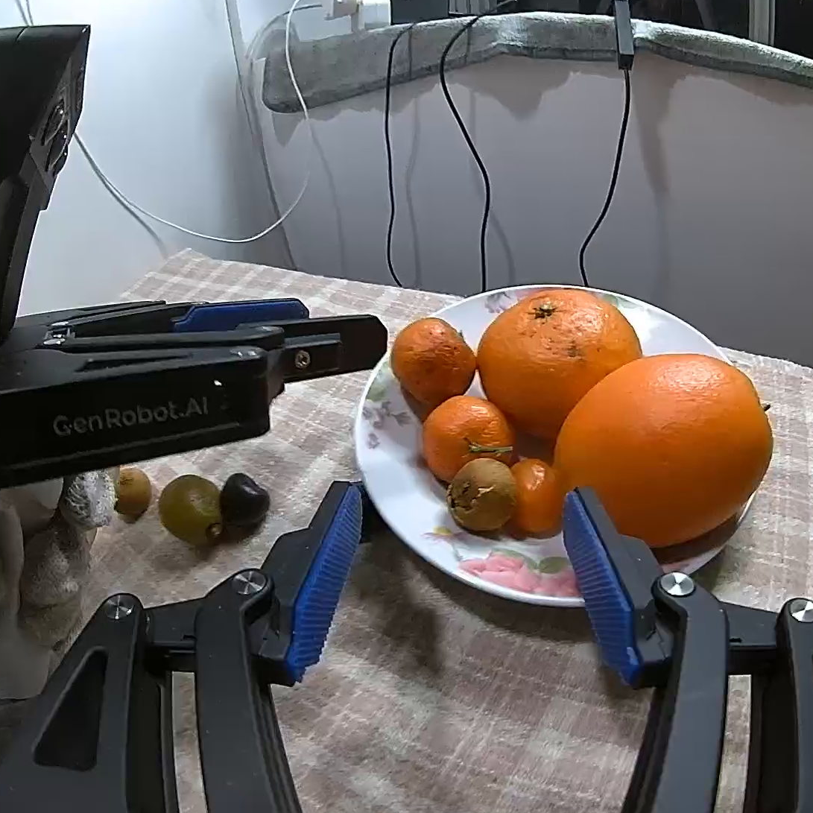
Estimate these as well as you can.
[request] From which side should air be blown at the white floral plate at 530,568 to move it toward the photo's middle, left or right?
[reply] right
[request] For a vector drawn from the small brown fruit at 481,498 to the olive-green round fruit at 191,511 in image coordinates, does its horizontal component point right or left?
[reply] left
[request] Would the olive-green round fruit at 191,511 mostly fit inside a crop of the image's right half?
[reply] no
